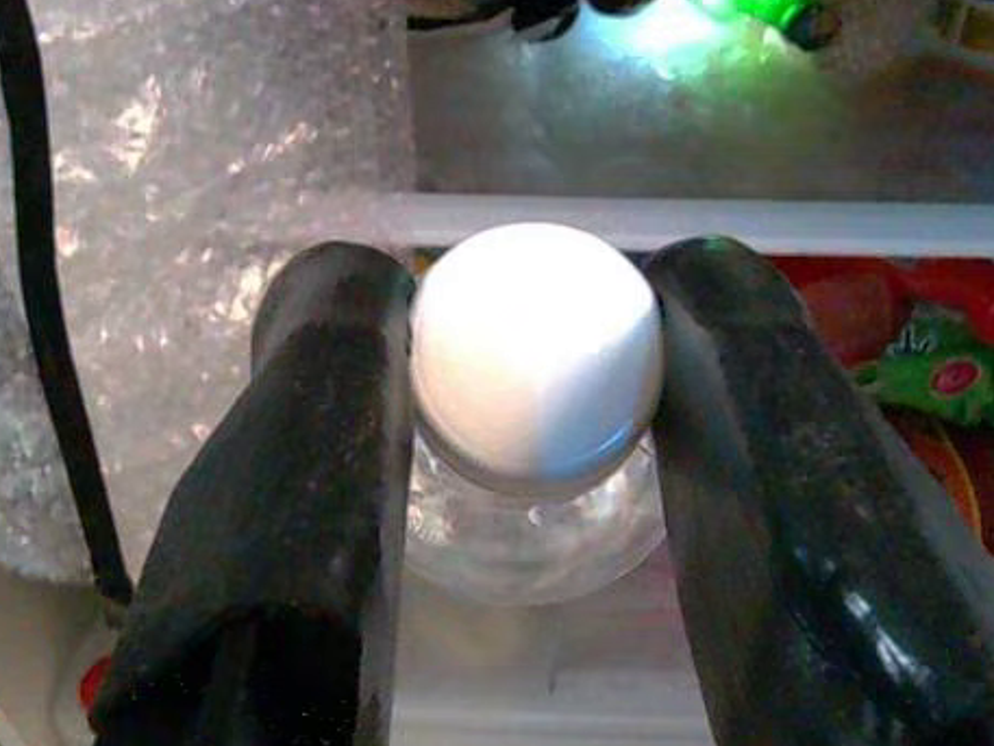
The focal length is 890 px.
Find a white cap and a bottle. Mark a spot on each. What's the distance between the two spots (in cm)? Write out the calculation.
White cap: pixel (533, 322), depth ≈ 8.5 cm
Bottle: pixel (481, 518), depth ≈ 9.7 cm
Gap in the image plane ≈ 2.3 cm
Depth gap = 9.7 − 8.5 = 1.2 cm
Total distance = √(gap in the image plane² + depth gap²) = √(2.3² + 1.2²) = 2.6 cm
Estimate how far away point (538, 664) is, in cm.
71.2
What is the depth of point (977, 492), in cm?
54.7
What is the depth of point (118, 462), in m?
0.324
